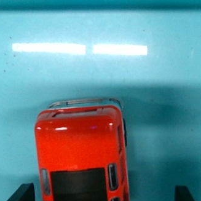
(1) Should the gripper go up or down in the onboard camera view so it's aimed squarely at the bus at (83,171)?
Solution: up
(2) what sideways move puts the gripper in line with the bus at (83,171)? (in centimeters)
Solution: left by 0.9
